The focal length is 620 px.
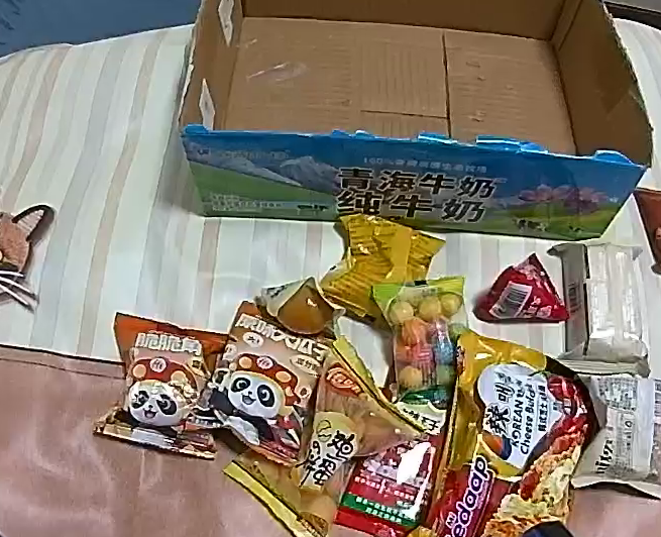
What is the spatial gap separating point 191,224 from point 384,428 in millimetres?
214

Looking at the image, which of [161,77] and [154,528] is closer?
[154,528]

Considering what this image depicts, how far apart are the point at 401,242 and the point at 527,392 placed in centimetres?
13.8

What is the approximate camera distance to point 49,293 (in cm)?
43.0

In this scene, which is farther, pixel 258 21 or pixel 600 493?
pixel 258 21

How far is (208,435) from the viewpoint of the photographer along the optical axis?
0.398 metres

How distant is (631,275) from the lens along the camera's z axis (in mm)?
435

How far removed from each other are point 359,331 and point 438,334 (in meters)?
0.060

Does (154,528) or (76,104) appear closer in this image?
(154,528)

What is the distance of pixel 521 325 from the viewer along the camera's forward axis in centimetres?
45.0

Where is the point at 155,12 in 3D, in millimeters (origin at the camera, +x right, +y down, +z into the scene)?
(-332, -519, 1139)

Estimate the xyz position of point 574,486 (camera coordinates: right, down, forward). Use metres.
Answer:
(0.168, 0.140, 0.379)

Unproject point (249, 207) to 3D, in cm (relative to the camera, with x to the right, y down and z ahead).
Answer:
(-6.0, -4.6, 46.5)

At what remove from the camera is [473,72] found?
0.558m

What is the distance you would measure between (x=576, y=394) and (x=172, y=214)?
0.330 meters

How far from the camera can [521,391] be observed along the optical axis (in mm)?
407

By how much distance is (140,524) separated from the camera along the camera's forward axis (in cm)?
37.7

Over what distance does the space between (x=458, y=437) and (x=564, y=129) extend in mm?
302

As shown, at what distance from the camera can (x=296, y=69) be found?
0.555m

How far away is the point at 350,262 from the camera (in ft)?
1.502

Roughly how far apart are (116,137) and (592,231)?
39.9 cm
